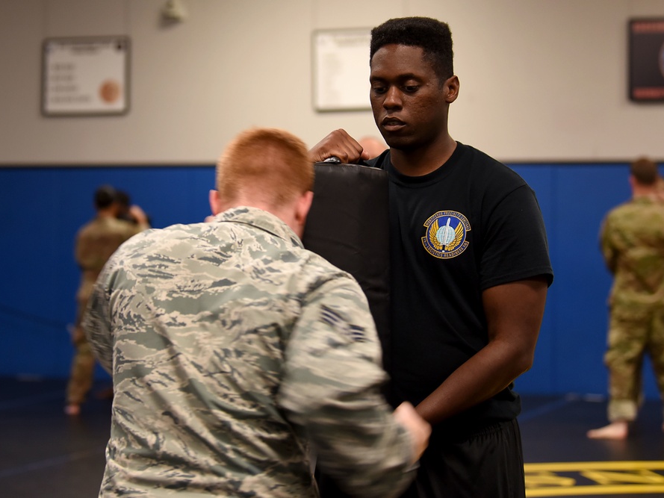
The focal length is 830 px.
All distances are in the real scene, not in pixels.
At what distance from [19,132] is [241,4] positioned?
292 centimetres

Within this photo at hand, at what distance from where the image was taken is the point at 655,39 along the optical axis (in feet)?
27.2

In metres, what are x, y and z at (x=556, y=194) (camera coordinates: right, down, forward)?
(2.27, -0.55, 8.36)

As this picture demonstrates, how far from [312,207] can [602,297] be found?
23.2 feet

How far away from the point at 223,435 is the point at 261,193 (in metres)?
0.45

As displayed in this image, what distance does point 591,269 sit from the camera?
8332 millimetres

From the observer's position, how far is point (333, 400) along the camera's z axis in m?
1.33

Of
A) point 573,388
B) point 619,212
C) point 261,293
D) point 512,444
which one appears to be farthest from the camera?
point 573,388

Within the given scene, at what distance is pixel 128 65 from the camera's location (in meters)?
9.14

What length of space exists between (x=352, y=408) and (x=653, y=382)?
25.2 feet

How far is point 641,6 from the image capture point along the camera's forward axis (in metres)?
8.33

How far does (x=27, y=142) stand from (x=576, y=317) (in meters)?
6.29

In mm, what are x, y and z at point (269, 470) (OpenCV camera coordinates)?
(-107, 380, 1419)

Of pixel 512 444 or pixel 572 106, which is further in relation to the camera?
pixel 572 106

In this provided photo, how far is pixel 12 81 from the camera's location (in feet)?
30.8

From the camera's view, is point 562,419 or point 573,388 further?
point 573,388

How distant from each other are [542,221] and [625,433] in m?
4.87

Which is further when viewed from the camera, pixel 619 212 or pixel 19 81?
pixel 19 81

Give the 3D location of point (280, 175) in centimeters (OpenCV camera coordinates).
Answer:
(-10, -14, 157)

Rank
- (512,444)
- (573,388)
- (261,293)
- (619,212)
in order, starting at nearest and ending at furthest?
(261,293) → (512,444) → (619,212) → (573,388)

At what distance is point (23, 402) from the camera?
7680mm

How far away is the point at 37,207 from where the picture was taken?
30.5 ft

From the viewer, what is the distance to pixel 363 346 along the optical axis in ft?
4.53
